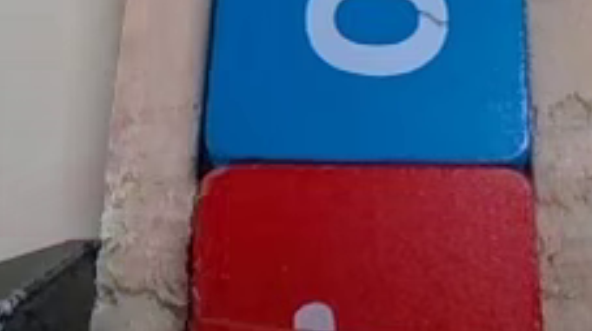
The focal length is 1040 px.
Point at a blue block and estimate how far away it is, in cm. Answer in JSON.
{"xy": [369, 14], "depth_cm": 10.6}
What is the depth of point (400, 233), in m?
0.096
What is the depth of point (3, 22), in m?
0.120
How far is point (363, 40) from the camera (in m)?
0.105
